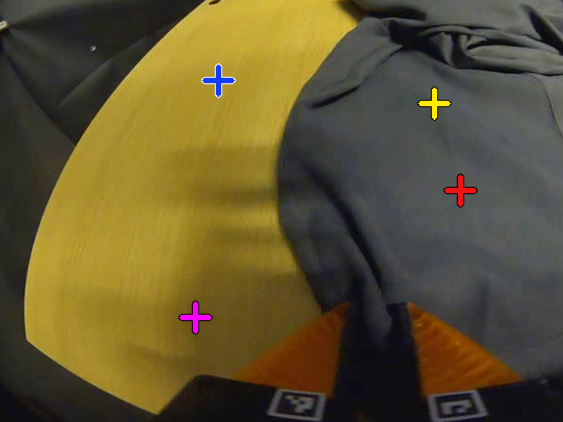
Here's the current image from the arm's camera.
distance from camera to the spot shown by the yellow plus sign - 19cm
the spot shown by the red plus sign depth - 16cm
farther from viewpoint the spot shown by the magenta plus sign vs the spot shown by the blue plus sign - the spot shown by the blue plus sign
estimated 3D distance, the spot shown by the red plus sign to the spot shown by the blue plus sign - 26cm
